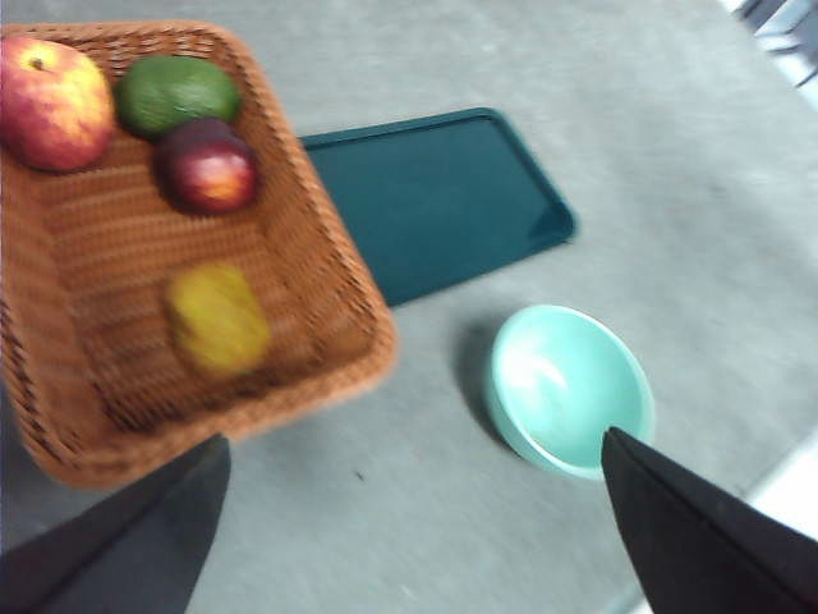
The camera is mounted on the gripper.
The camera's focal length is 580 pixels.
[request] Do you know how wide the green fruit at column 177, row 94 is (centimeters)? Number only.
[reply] 4.9
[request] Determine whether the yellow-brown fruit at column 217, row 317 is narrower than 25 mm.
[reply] No
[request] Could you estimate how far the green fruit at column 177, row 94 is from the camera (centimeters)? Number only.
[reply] 38.6
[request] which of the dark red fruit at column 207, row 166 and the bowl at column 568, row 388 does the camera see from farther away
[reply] bowl
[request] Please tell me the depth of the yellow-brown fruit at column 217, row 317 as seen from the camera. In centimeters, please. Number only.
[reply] 32.7
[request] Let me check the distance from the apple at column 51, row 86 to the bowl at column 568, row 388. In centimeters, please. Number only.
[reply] 40.1
